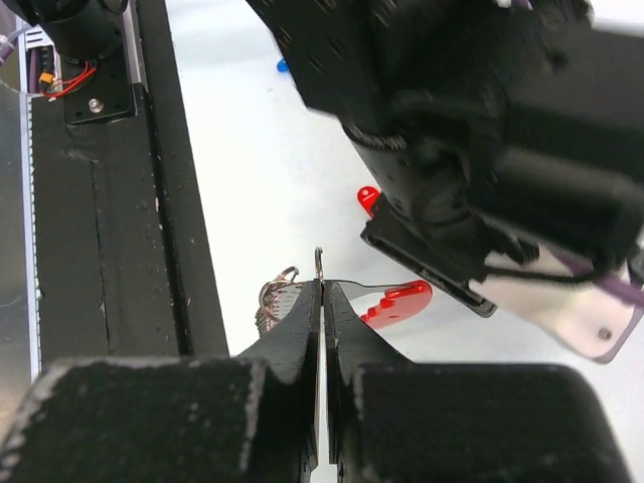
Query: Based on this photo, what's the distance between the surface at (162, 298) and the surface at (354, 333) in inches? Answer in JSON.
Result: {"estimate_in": 12.3}
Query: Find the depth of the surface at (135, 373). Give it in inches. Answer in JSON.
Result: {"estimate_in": 1.3}
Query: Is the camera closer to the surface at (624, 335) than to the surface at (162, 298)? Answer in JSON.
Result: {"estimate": true}
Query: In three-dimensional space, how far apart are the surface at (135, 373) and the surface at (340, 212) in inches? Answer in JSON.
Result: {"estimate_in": 14.3}
